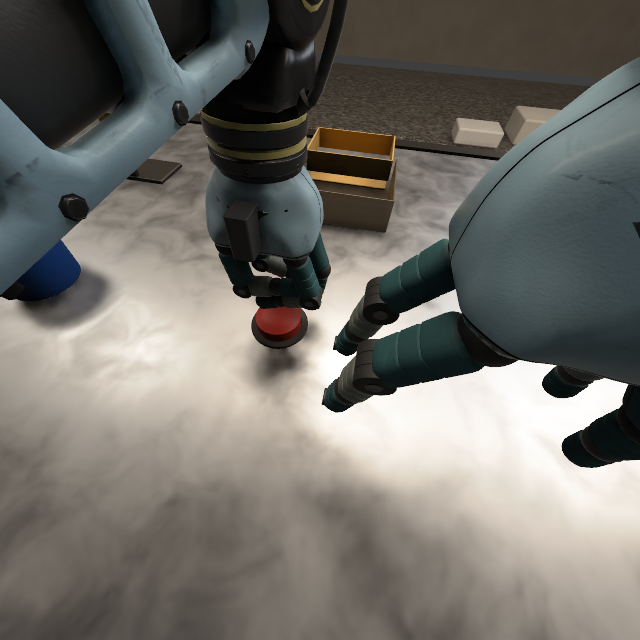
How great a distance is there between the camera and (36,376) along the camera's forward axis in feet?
0.87

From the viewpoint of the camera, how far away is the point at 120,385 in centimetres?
26.2

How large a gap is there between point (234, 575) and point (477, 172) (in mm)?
735

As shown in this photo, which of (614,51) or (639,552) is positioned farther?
(614,51)

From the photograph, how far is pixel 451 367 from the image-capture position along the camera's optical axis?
0.256 ft

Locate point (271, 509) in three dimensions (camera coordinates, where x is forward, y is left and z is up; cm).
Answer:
(20.8, 3.9, -15.3)

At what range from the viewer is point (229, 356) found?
28.5 cm

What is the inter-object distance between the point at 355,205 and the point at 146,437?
0.39 meters

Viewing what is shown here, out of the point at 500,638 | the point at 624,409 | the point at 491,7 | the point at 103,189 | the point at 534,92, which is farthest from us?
the point at 491,7

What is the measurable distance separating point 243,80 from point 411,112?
12.913 ft

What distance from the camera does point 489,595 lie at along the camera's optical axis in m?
0.18

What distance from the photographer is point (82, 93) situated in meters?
0.06

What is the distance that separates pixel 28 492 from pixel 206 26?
0.34 m

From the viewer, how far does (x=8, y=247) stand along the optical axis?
0.05m

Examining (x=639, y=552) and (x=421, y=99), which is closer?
(x=639, y=552)

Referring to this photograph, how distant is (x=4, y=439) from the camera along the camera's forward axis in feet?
0.76

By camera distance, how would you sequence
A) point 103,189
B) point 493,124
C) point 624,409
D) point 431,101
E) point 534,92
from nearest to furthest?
1. point 103,189
2. point 624,409
3. point 493,124
4. point 431,101
5. point 534,92

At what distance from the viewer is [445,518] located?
0.682ft

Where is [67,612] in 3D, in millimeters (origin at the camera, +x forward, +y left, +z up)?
(173, 170, -197)

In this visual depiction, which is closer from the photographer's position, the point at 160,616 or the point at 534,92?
the point at 160,616

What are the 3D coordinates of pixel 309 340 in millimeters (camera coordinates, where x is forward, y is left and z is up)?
(299, 12, -24)

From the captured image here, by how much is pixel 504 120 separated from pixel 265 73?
13.913 feet

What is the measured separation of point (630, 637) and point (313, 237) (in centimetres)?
34.8
